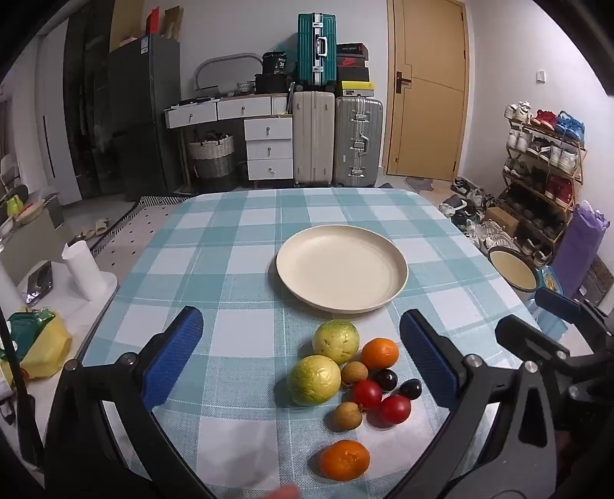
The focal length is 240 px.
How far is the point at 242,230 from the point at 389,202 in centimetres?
39.4

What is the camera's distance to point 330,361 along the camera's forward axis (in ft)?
0.69

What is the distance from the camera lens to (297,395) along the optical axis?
189 mm

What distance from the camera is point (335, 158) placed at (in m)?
1.89

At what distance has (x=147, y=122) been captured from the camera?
162.9cm

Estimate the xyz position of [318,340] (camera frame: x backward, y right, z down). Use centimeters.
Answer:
(-23.5, 1.8, 10.6)

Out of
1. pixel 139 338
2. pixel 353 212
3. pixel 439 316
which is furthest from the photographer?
pixel 353 212

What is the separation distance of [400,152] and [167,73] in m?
2.74

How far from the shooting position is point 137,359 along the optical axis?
0.202 ft

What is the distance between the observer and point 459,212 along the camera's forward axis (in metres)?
1.56

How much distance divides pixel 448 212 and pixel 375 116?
950mm

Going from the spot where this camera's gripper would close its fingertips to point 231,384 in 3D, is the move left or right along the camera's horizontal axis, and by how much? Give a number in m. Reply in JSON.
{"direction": "left", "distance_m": 0.079}

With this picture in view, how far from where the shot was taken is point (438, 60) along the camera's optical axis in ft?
5.98

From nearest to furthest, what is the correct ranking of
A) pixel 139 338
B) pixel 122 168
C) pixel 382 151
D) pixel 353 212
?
pixel 139 338, pixel 353 212, pixel 122 168, pixel 382 151

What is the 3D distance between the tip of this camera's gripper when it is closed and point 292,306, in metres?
0.21

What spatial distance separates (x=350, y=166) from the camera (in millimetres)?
1876

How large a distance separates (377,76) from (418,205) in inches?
90.02

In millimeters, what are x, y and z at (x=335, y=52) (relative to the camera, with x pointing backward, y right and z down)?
(-1502, 283, -1579)

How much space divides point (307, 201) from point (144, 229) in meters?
1.49

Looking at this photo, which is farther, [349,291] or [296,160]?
[296,160]

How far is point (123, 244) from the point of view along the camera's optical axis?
133.3 centimetres

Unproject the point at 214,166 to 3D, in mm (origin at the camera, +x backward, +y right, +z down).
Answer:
(-1862, -748, -640)

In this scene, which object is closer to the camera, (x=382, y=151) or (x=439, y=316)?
(x=439, y=316)

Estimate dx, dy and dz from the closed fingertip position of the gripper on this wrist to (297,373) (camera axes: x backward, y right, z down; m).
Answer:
(-0.069, -0.003, 0.092)

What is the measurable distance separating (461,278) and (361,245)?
206mm

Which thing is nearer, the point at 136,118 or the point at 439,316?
the point at 439,316

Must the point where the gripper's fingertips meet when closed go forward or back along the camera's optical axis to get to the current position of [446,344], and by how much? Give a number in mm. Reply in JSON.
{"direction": "back", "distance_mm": 60}
